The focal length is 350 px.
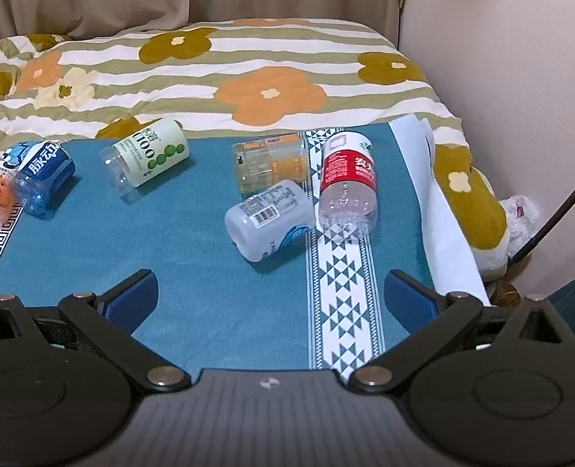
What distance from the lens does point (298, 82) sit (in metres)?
0.917

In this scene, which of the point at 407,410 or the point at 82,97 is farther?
the point at 82,97

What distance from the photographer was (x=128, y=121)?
83.0cm

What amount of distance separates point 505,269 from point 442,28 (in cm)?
84.8

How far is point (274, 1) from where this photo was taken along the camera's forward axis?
1266 mm

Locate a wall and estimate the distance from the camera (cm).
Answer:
(523, 40), 62.9 cm

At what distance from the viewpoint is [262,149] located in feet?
1.289

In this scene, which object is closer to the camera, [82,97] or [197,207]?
[197,207]

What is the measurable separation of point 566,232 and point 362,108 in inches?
23.34

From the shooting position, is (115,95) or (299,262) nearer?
(299,262)

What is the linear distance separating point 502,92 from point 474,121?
0.163 meters

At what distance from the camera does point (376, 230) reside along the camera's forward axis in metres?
0.400

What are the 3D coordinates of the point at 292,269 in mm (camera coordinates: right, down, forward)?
(5, 37, 370)

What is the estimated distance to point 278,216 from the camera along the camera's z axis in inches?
13.38

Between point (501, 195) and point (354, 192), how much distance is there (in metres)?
0.727

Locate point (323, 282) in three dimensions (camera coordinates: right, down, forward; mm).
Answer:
(37, 51, 360)

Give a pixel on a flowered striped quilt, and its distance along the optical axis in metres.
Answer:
(215, 78), 0.931 metres

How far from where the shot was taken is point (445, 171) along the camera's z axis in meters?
0.603

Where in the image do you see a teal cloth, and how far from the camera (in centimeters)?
(187, 239), 38.8 centimeters

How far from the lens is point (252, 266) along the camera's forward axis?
0.371 meters
